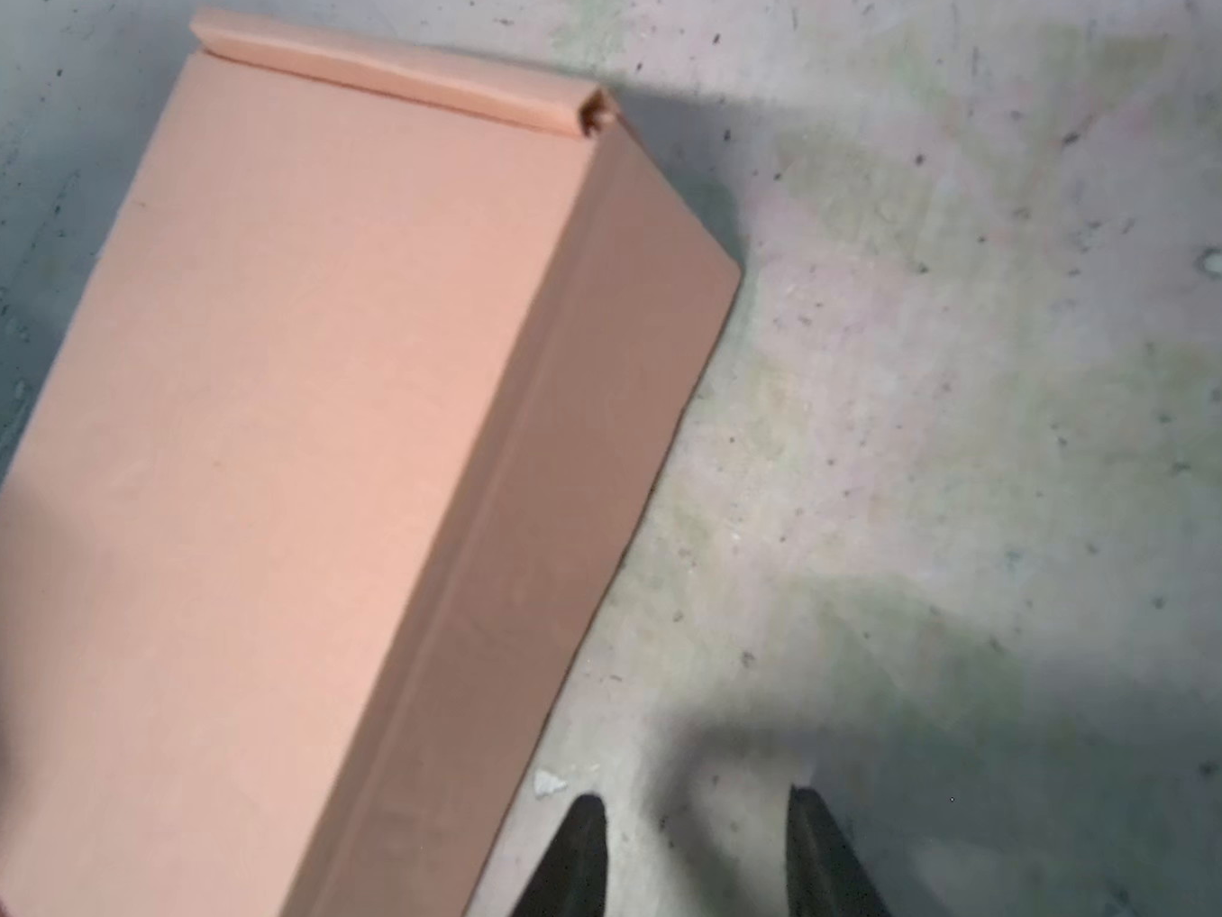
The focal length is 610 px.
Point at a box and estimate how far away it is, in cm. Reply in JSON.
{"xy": [393, 331], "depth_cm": 9.2}
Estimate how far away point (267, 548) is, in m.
0.094
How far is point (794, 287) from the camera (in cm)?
11.4
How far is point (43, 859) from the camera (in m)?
0.100
